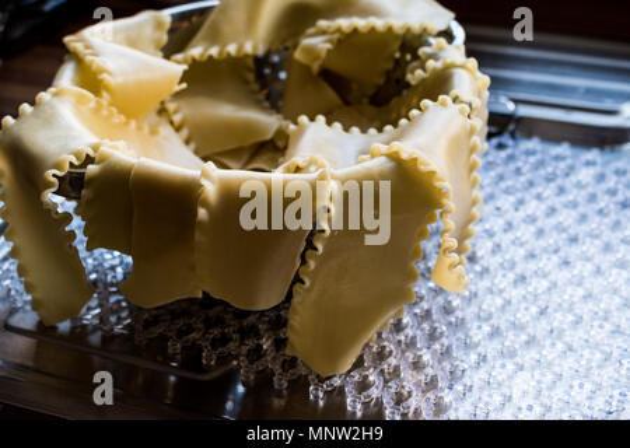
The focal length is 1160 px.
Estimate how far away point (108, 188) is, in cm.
50.0
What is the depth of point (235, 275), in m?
0.494
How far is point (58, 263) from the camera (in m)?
0.545
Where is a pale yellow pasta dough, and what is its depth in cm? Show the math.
Location: (364, 266)
Edges: (311, 367), (423, 160)
Size in pixels = √((423 − 311)² + (367 − 160)²) = 235 px
Real size ≈ 10.5 cm
Depth = focal length × real size / size in pixels = 1160 × 10.5 / 235 = 51.8 cm
